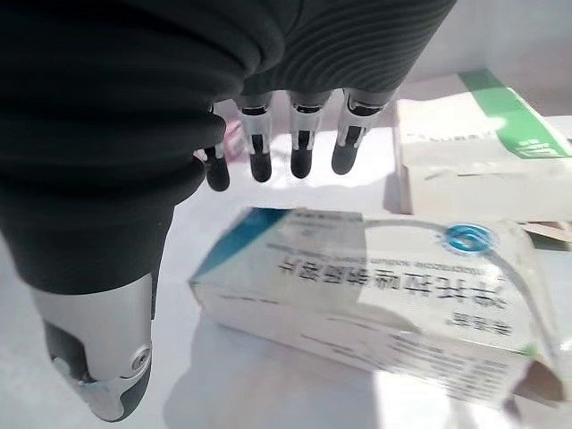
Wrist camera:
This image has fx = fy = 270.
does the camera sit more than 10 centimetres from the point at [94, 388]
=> no
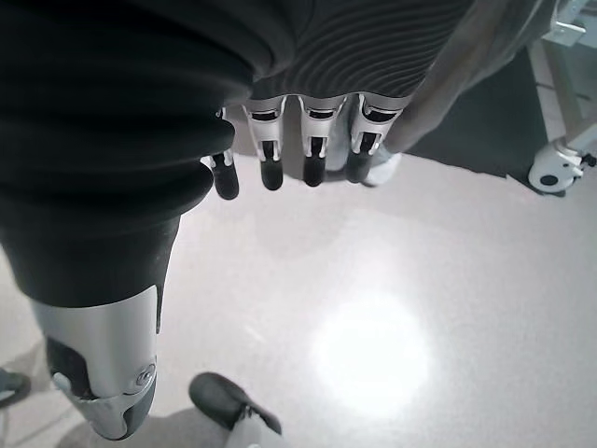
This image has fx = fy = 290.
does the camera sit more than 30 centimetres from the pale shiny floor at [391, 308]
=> yes
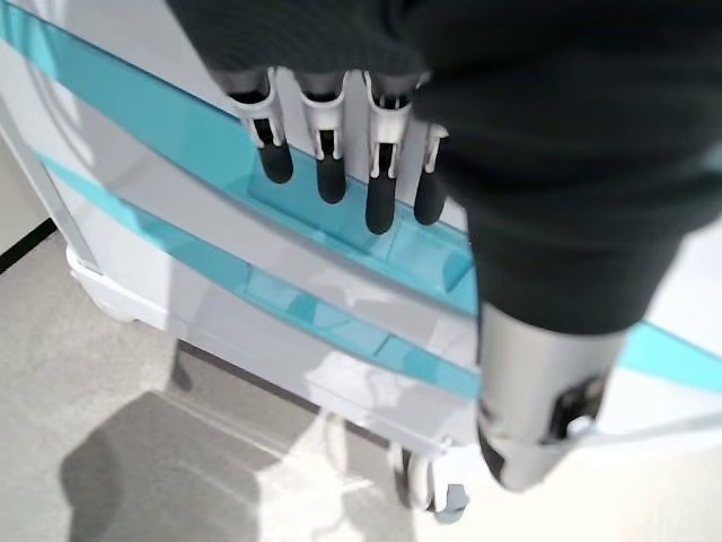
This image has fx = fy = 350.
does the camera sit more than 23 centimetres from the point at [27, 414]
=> yes
